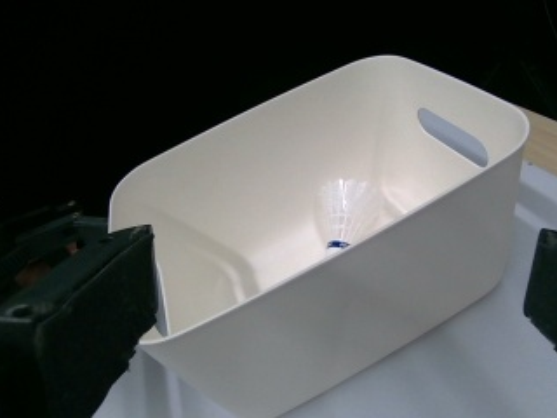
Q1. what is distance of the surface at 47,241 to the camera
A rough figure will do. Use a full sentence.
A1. From where the picture was taken, the surface at 47,241 is about 30 centimetres away.

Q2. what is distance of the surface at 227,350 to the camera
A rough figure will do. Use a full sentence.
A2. From where the picture was taken, the surface at 227,350 is about 20 centimetres away.

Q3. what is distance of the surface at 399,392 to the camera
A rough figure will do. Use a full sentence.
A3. From where the picture was taken, the surface at 399,392 is about 26 centimetres away.

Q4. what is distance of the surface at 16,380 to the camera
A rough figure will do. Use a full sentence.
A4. From where the picture was taken, the surface at 16,380 is about 6 centimetres away.

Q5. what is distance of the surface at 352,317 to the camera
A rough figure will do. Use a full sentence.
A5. From where the picture was taken, the surface at 352,317 is about 22 centimetres away.

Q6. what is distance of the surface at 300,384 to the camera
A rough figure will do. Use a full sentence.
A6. From where the picture was taken, the surface at 300,384 is about 25 centimetres away.

